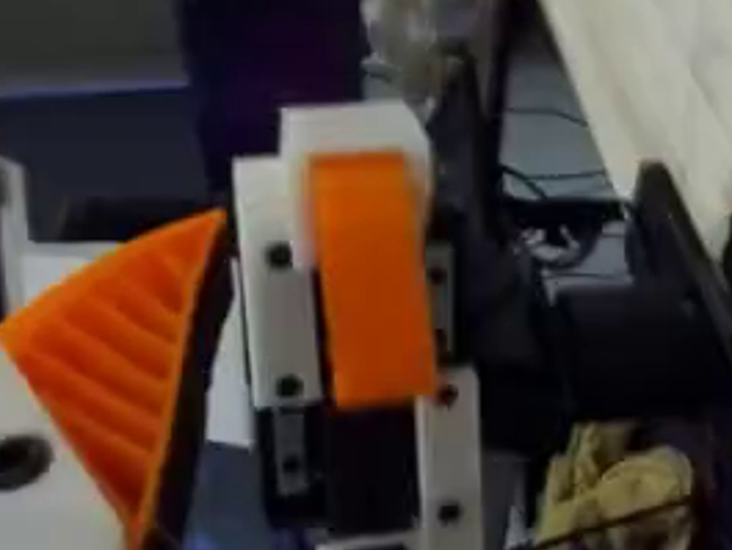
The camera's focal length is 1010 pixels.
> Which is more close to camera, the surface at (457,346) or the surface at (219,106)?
The surface at (457,346).
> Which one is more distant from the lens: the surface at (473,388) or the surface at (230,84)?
The surface at (230,84).
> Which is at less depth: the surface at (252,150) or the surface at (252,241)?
The surface at (252,241).
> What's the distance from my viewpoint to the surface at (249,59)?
196 cm.
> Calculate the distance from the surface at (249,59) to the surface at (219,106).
13 cm.
